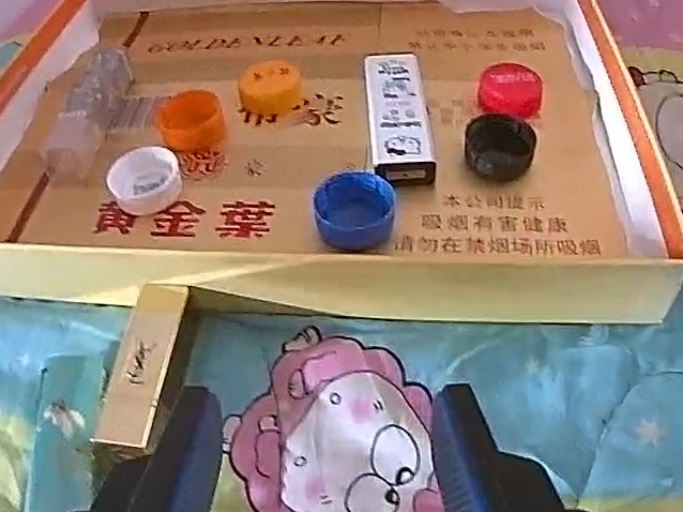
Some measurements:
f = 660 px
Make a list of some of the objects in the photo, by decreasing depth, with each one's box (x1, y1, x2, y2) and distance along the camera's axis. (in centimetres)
- plastic bottle cap: [154, 90, 226, 153], 29.6 cm
- plastic bottle cap: [238, 60, 304, 117], 29.4 cm
- plastic bottle cap: [477, 62, 544, 119], 28.2 cm
- clear plastic bottle: [22, 46, 133, 185], 27.2 cm
- small white box: [364, 54, 436, 185], 26.8 cm
- plastic bottle cap: [106, 147, 182, 215], 26.8 cm
- plastic bottle cap: [464, 112, 536, 183], 26.0 cm
- plastic bottle cap: [313, 171, 396, 252], 25.0 cm

